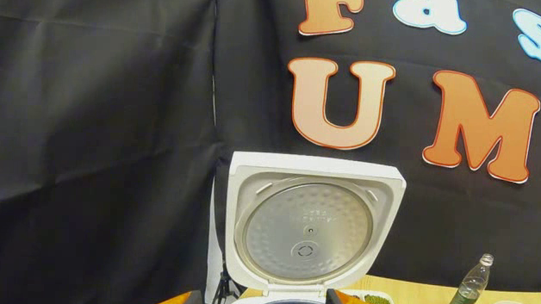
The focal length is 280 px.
Question: how far away is the spot at pixel (443, 82) from the spot at pixel (226, 3)
a: 0.44 m b: 0.88 m
Answer: b

Question: depth of the spot at pixel (471, 183)
a: 0.64 m b: 0.31 m
Answer: a

Question: Give an estimate of the distance between the spot at pixel (214, 20) and the spot at pixel (44, 132).
a: 1.43 m b: 0.84 m
Answer: b

Question: In terms of distance to the camera, which is greater: the spot at pixel (44, 132) or the spot at pixel (108, 142)?
a: the spot at pixel (108, 142) b: the spot at pixel (44, 132)
Answer: a

